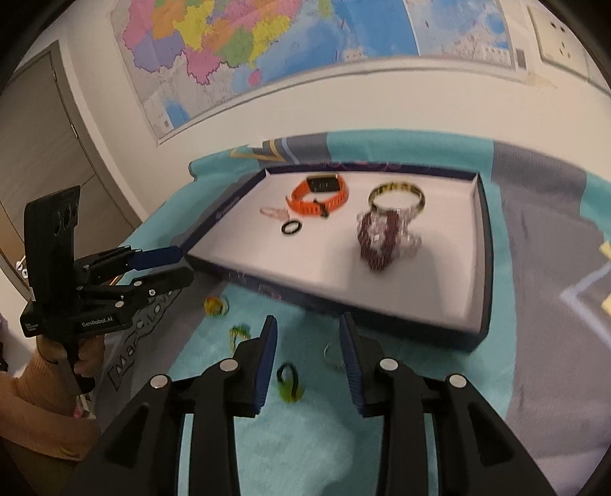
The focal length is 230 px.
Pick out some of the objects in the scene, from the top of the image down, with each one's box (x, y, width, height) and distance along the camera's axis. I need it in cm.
1. orange smart band: [286, 174, 63, 43], 27.1 cm
2. yellow black bracelet: [368, 182, 57, 33], 23.8 cm
3. dark red beaded bracelet: [358, 211, 41, 61], 18.0 cm
4. black hair tie: [281, 219, 21, 16], 25.5 cm

